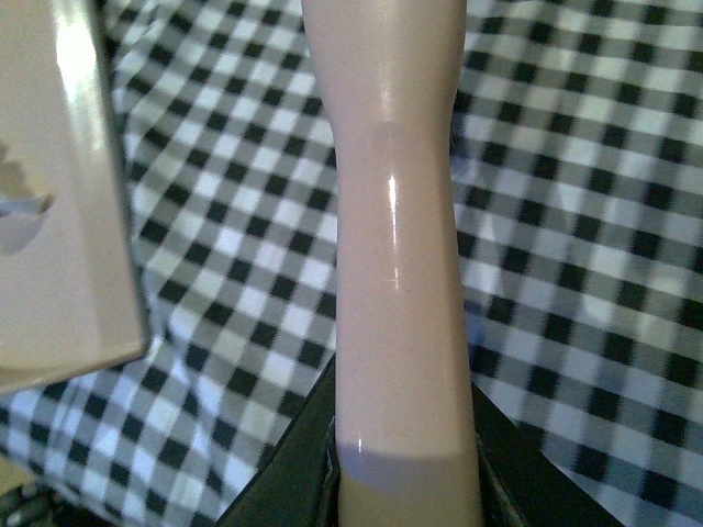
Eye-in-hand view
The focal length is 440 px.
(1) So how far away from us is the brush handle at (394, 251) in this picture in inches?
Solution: 3.1 in
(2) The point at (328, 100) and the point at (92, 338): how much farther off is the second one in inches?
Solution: 3.6 in
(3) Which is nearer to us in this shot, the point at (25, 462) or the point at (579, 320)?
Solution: the point at (579, 320)
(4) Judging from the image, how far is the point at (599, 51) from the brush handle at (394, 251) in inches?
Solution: 6.7 in
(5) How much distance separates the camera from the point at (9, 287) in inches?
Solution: 7.8 in
